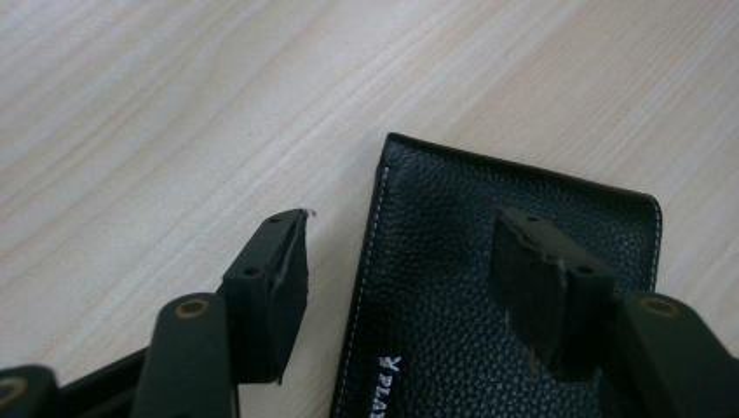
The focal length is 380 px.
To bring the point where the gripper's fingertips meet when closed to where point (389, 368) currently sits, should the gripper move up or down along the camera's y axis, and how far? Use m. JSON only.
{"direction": "down", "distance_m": 0.042}

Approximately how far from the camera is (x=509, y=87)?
5.74 inches

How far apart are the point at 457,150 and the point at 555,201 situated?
3.7cm

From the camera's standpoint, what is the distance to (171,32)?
0.437 ft

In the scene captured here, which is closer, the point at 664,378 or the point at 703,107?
the point at 664,378

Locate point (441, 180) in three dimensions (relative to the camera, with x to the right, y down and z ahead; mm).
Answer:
(24, -10, 125)

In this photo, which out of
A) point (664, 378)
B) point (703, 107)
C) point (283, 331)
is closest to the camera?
point (664, 378)

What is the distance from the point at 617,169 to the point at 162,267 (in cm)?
17.1

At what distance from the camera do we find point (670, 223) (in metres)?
0.147

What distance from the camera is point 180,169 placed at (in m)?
0.128

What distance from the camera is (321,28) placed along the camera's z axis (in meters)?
0.140

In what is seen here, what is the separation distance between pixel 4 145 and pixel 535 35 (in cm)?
19.3

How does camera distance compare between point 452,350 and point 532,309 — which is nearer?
point 532,309

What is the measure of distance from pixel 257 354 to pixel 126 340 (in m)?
0.078

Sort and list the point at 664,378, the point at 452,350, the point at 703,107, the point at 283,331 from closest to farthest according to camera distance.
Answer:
the point at 664,378 < the point at 283,331 < the point at 452,350 < the point at 703,107

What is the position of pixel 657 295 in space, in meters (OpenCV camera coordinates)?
(0.052, 0.015, 0.067)

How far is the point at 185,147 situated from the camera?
12.9cm

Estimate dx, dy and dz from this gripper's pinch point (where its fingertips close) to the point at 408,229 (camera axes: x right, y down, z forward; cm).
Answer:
(0.3, -0.1, 0.9)

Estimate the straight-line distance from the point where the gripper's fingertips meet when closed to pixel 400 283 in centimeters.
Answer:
1.8

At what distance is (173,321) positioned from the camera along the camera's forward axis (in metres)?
0.063

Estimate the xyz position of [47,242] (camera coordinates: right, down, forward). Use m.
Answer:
(-0.104, 0.011, 0.121)

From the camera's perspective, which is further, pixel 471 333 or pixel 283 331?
pixel 471 333

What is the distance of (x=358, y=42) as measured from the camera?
14.1cm

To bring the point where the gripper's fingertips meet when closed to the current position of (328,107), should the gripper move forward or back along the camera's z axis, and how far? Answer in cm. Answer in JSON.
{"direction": "forward", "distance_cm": 2.3}

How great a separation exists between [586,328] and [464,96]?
9.8cm

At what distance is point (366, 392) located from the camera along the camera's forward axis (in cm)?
11.8

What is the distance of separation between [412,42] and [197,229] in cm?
10.3
